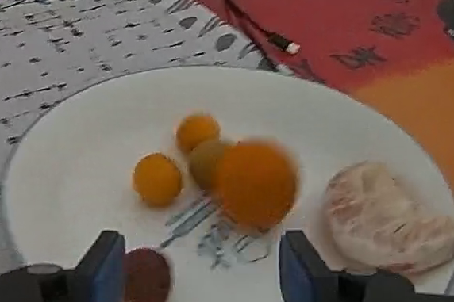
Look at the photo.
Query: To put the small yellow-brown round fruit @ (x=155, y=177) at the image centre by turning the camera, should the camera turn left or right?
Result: Left
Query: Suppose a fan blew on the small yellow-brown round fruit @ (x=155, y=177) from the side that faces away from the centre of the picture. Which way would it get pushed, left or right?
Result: Right
